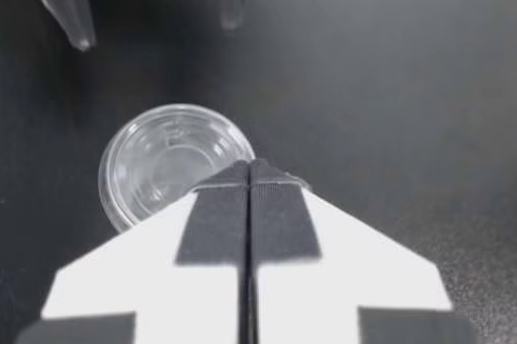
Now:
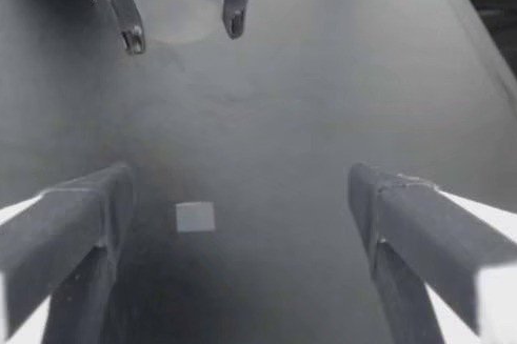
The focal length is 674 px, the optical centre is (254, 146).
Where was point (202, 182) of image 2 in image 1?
out of view
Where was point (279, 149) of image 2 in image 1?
out of view
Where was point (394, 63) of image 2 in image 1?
out of view
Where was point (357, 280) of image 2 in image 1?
[348, 28]
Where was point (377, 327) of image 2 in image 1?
[365, 87]
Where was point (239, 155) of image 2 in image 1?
out of view
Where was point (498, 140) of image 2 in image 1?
out of view
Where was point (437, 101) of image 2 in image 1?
out of view
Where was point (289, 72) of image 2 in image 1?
out of view
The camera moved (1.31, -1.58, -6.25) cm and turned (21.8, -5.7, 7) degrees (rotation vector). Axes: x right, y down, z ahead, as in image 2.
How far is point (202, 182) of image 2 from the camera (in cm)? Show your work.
In image 1: out of view, so can't triangulate
Depth ≈ 34.2 cm
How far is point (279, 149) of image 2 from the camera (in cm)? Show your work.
In image 1: out of view, so can't triangulate
Depth ≈ 36.2 cm
